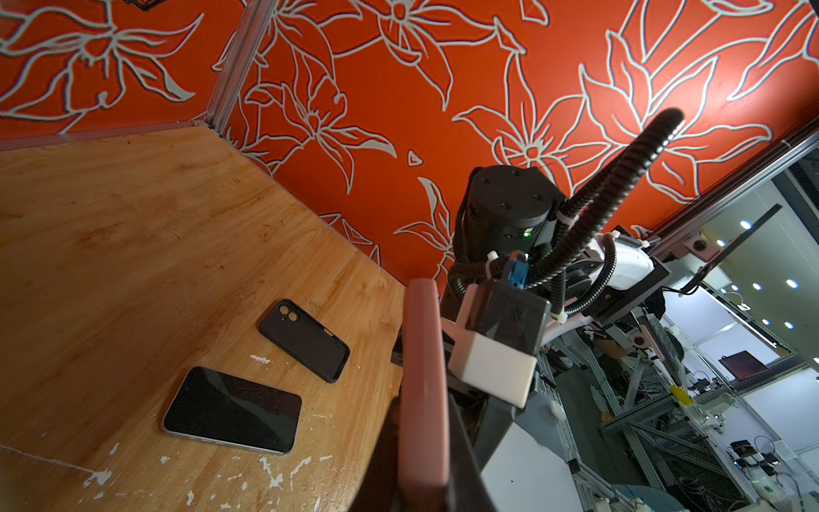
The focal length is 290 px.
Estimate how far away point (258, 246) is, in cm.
55.0
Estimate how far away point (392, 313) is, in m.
0.693
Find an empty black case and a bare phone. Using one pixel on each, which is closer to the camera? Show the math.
Empty black case: pixel (305, 339), depth ≈ 48.5 cm
Bare phone: pixel (232, 410), depth ≈ 35.3 cm
Comparison: 35.3 < 48.5
Closer: bare phone
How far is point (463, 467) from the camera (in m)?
0.061
